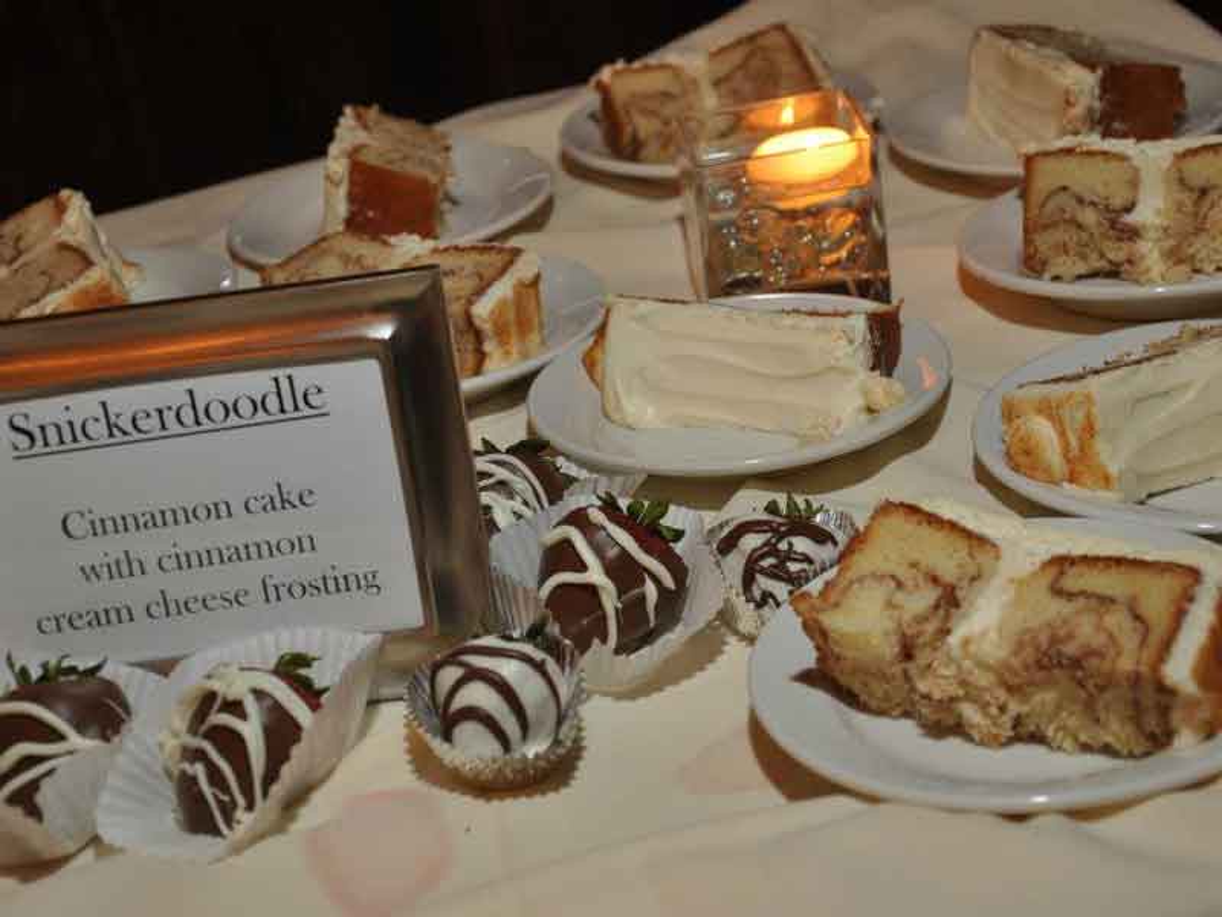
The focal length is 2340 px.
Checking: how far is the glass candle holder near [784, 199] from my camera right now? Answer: I'd estimate 36.8 inches.
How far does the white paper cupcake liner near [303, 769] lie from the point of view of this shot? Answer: I'd estimate 26.9 inches.
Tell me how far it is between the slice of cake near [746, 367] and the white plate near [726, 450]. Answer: My estimate is 1.3 inches.
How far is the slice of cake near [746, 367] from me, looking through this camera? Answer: 33.6 inches.
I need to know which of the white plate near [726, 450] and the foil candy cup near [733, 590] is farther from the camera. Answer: The white plate is the more distant one.
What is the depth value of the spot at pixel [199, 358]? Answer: 27.2 inches or so.
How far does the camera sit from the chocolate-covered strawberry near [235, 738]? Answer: Its depth is about 26.2 inches.
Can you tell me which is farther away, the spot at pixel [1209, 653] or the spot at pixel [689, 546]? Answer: That would be the spot at pixel [689, 546].
